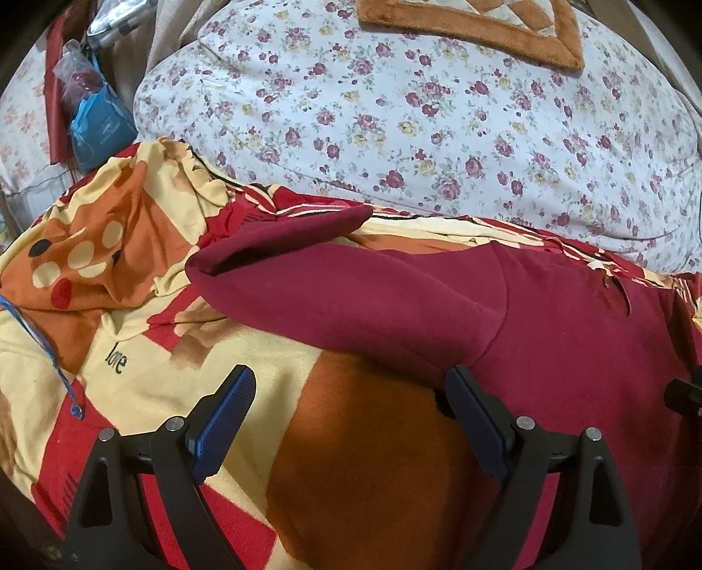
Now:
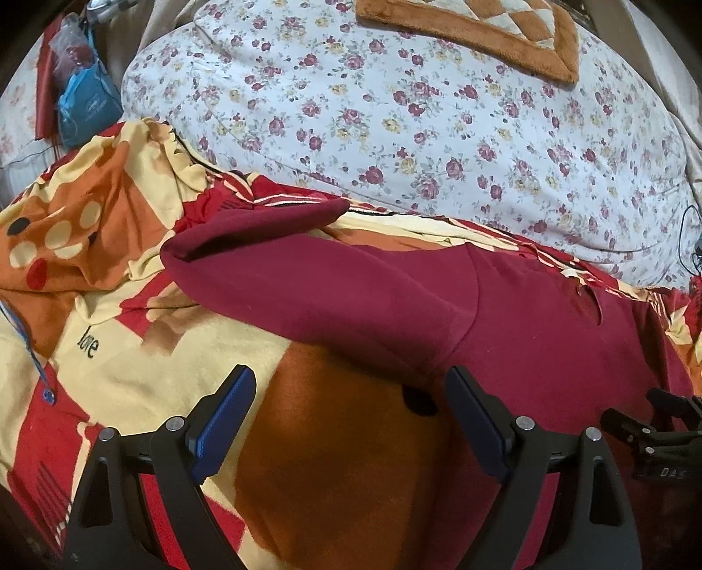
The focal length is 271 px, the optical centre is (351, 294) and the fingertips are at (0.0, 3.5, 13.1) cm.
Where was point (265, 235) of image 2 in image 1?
[290, 245]
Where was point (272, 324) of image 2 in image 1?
[302, 334]
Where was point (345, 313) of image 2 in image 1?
[374, 319]
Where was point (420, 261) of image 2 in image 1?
[446, 263]
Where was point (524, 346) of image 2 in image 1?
[553, 343]
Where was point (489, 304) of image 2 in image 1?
[517, 303]
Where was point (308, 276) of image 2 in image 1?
[335, 284]
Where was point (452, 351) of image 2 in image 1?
[483, 353]
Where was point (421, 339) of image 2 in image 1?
[450, 342]
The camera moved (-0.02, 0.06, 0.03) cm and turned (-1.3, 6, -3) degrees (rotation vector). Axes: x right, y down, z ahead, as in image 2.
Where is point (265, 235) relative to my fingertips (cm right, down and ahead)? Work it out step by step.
Same point in image 1: (290, 245)
Lens distortion: small
With the camera's turn undone = (290, 245) rotated by (1.3, -6, 3) degrees = (262, 233)
Parallax in x = 262 - 265 = -3 px, too small to triangulate
Depth by eye ≈ 21.9 cm
Right of the camera ≈ -7.3 cm
Down from the camera ≈ -5.0 cm
Offset = (right, down, depth) - fingertips = (-7.3, -5.0, 21.9) - (0.0, 3.5, 13.1) = (-7.3, -8.5, 8.8) cm
Would the fingertips close on that exact spot? no
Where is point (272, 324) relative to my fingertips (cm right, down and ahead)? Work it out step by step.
Same point in image 1: (302, 334)
Lens distortion: small
With the camera's turn undone = (302, 334) rotated by (1.3, -6, 3) degrees = (270, 325)
Parallax in x = 270 - 272 = -2 px, too small to triangulate
Depth by eye ≈ 15.9 cm
Right of the camera ≈ -4.8 cm
Down from the camera ≈ 1.9 cm
Offset = (right, down, depth) - fingertips = (-4.8, 1.9, 15.9) - (0.0, 3.5, 13.1) = (-4.8, -1.6, 2.8) cm
Would the fingertips close on that exact spot? no
